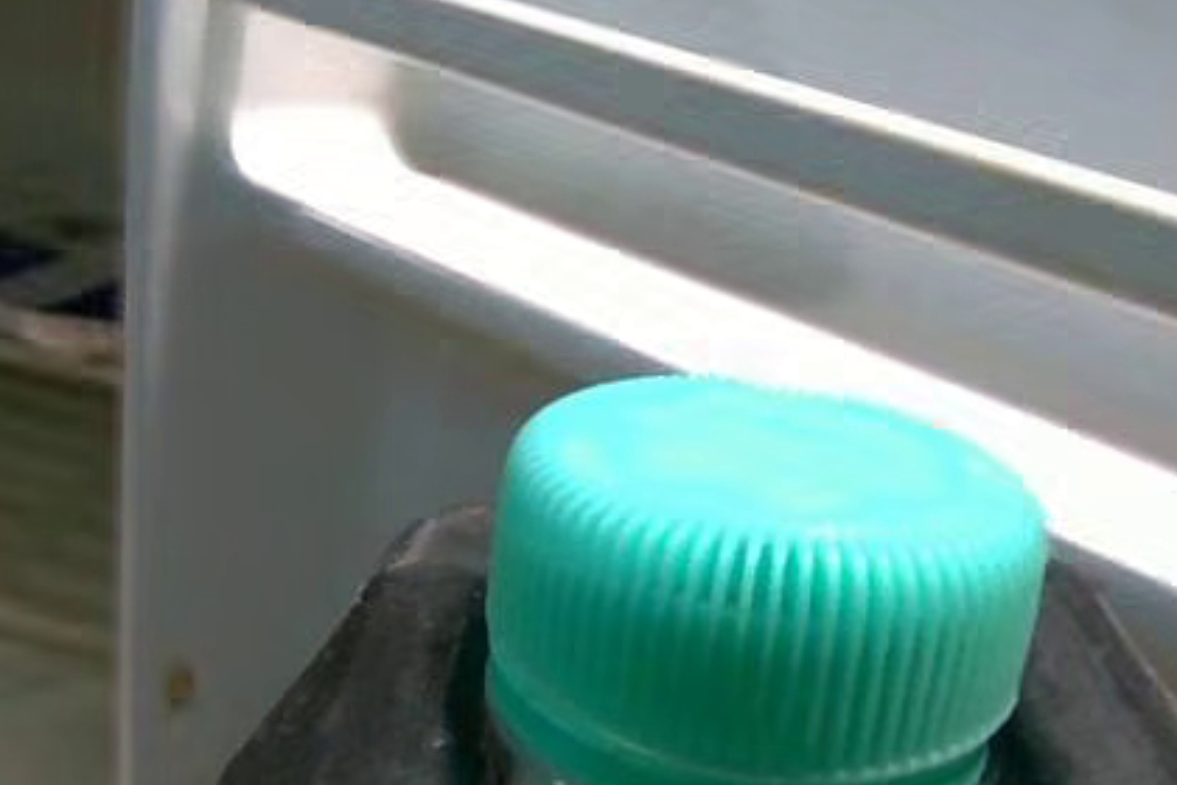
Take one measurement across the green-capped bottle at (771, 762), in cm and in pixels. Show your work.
True size ≈ 2.7 cm
Edges: (517, 762), (985, 762)
Size in pixels = 985 - 517 = 468 px
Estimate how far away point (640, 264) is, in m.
0.217
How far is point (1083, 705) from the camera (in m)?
0.065
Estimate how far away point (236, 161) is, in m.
0.241
